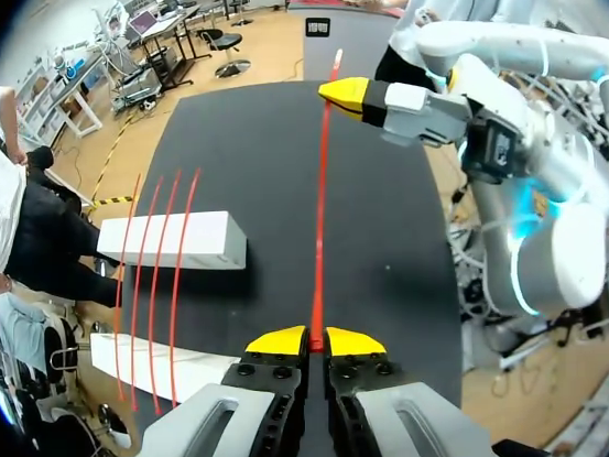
How far does the camera sit from pixel (329, 145)?
0.492 m
how far between pixel (181, 79) and pixel (286, 257)
2.585 m
what depth is pixel (267, 46) at
2.061 m
what is distance of pixel (286, 257) to the camera
0.405 m
Give the depth of pixel (181, 79) relative to the camera.
1.887 m
What's the depth of pixel (280, 366) in this frame?
0.069 m
Can you tell how far pixel (434, 329) is from the camera?
0.346 m
